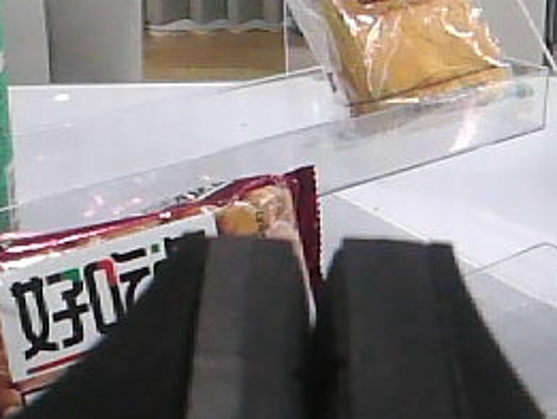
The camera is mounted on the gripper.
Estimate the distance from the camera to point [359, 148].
It's 460 millimeters away.
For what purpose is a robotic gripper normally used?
It is normally used to grasp and move objects.
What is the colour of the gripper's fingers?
Black or dark grey.
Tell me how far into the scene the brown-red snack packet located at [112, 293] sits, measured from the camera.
I'd estimate 356 millimeters.
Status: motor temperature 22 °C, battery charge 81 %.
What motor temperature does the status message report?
The reported motor temperature is 22 °C.
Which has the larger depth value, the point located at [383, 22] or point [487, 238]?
Point [487, 238], by depth.
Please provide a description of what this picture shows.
A dark gripper is positioned in front of a packaged snack with Chinese characters on its label, with clear plastic panels and another item in transparent wrapping behind it on a white surface.
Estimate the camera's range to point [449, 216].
Roughly 670 millimeters.
